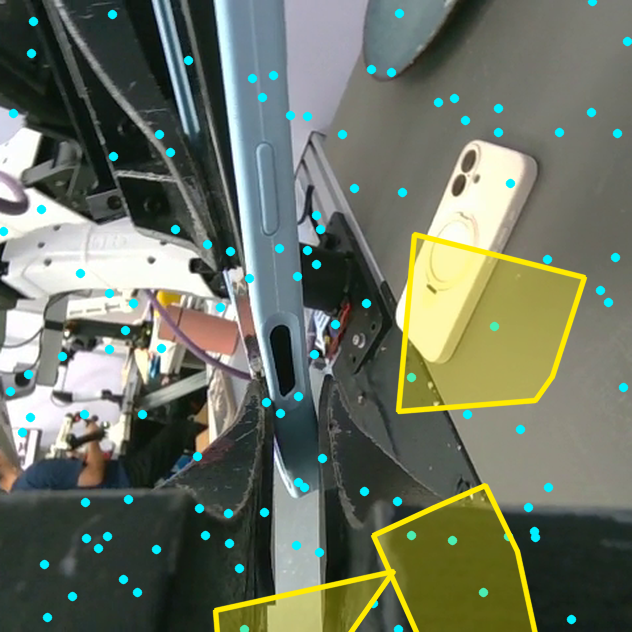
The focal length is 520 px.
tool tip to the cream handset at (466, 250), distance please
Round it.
23 cm.
